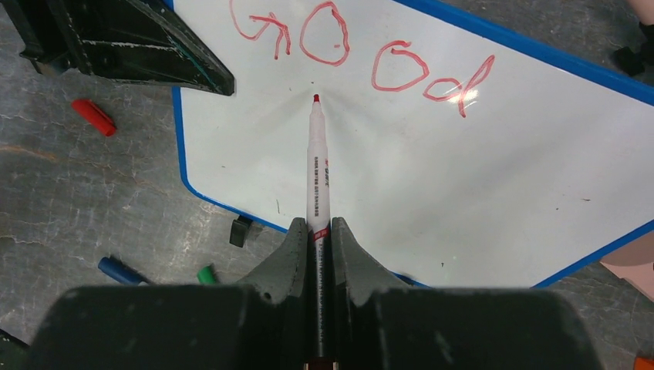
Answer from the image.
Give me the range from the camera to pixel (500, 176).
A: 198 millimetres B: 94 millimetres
A: 198 millimetres
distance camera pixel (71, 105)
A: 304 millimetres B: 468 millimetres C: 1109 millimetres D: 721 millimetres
A: 304 millimetres
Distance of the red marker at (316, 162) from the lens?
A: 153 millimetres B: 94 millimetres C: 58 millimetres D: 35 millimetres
A: 153 millimetres
